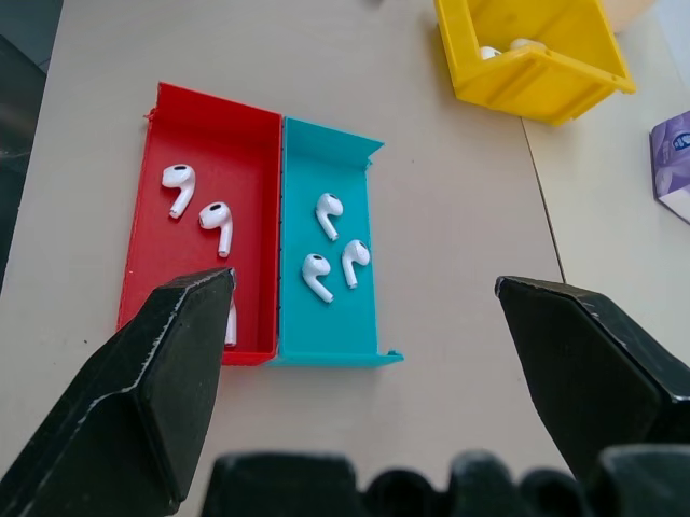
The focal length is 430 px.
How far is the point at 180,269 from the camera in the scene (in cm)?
23.5

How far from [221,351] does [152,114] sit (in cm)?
21.0

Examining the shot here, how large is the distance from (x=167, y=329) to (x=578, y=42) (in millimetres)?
499

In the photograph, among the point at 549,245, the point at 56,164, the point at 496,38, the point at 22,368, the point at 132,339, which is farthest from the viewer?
the point at 496,38

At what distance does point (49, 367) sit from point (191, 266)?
3.21 inches

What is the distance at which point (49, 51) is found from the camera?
0.823ft

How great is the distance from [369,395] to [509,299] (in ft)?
0.577

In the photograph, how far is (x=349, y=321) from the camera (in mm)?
266

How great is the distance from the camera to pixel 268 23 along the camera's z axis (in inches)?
13.22

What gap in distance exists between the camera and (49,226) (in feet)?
0.715

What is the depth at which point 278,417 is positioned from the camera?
0.228m

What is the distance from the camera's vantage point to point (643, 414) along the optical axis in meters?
0.060

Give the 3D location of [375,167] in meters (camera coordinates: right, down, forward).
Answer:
(0.026, -0.069, 0.327)

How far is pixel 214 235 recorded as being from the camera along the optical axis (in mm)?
250

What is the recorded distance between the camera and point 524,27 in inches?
17.30

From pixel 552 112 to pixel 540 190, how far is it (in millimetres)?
80

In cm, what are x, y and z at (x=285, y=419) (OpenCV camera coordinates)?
(-3.0, 8.8, 22.9)

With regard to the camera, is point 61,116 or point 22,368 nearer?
point 22,368

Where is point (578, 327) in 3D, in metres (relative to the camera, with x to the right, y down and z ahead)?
(0.040, 0.012, 0.072)

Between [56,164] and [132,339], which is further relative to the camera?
[56,164]

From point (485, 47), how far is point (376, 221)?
0.225 metres

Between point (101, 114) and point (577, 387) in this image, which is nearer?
point (577, 387)

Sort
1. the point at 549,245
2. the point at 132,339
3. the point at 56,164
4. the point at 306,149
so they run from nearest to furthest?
1. the point at 132,339
2. the point at 56,164
3. the point at 306,149
4. the point at 549,245
